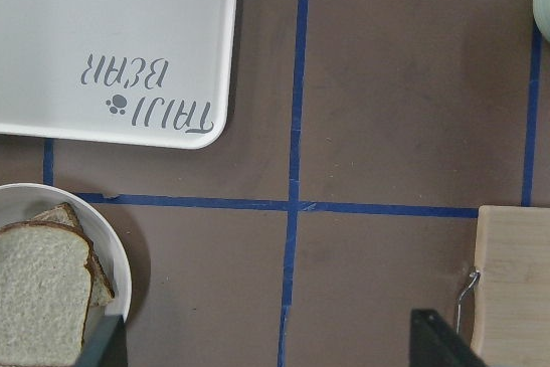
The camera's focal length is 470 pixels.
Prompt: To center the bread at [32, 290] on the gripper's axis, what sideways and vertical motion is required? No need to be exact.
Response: left by 19 cm; down by 10 cm

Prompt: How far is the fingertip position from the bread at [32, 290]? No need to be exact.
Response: 34 cm

